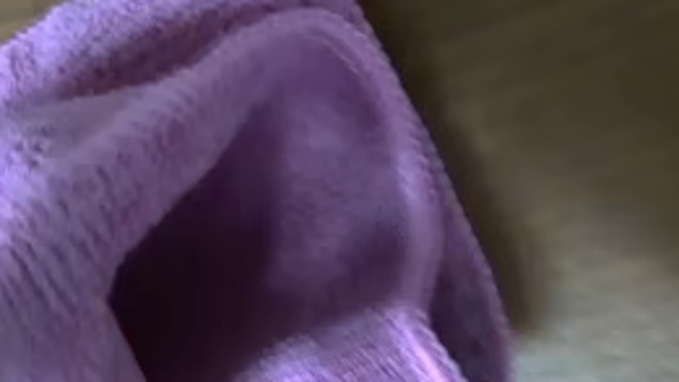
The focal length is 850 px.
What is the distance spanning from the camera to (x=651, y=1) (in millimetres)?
130

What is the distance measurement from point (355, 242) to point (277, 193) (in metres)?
0.017

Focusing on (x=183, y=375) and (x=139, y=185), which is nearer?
(x=139, y=185)

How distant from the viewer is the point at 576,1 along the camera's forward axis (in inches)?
5.31

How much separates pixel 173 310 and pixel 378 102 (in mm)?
55

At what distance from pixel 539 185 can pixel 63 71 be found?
0.315 ft

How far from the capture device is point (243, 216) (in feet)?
0.495

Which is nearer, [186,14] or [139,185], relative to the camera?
[139,185]

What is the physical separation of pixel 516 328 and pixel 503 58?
0.044 m

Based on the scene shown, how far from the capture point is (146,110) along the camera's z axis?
12.9 centimetres

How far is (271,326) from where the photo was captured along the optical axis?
14.3cm

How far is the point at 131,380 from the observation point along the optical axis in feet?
0.418

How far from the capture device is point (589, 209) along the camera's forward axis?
0.443 ft

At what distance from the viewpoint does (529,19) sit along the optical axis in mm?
138

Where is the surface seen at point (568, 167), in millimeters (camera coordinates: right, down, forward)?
(36, -4, 136)

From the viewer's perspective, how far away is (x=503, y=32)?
0.139 m

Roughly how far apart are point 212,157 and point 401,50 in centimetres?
3.8

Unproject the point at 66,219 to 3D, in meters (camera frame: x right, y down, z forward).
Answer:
(-0.040, 0.004, 0.120)

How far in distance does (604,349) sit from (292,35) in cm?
7.0

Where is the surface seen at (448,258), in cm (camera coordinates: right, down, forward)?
(1.7, 1.1, 13.4)
